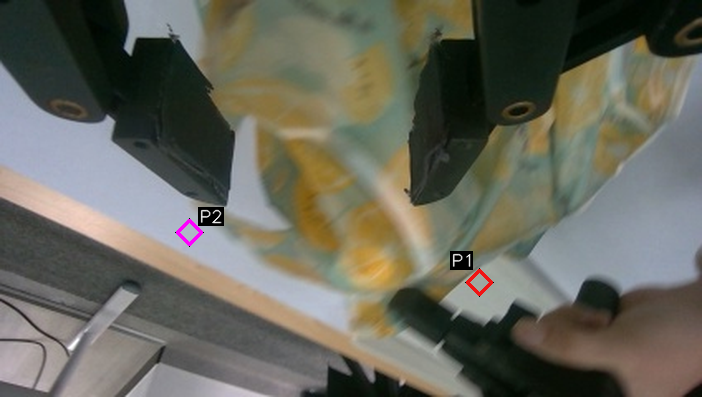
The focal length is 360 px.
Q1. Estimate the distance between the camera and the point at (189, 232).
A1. Roughly 0.364 meters.

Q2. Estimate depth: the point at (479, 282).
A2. Its depth is about 0.435 meters.

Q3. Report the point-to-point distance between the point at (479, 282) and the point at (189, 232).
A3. It comes to 0.333 meters.

